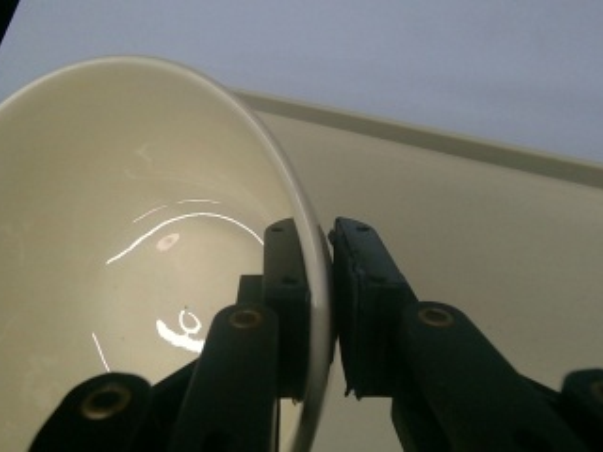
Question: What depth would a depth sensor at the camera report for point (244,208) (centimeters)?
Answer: 15 cm

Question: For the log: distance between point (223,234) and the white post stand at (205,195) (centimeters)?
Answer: not found

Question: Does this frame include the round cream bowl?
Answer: yep

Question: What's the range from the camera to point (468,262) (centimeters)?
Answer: 22 cm

